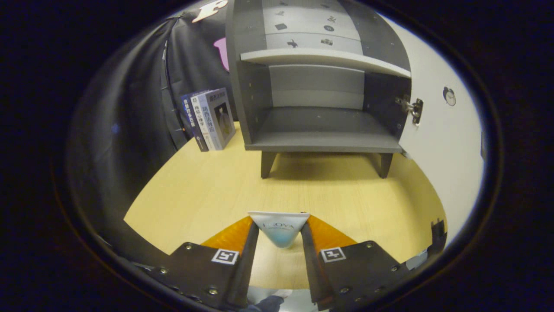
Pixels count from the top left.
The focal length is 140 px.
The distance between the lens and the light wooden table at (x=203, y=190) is 35.4 cm.
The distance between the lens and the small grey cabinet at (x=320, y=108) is 45.5 cm.
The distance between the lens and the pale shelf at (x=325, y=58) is 19.5 cm.
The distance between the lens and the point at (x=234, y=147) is 53.2 cm.
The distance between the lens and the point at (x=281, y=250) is 20.8 cm.
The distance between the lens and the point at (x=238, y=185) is 36.5 cm.
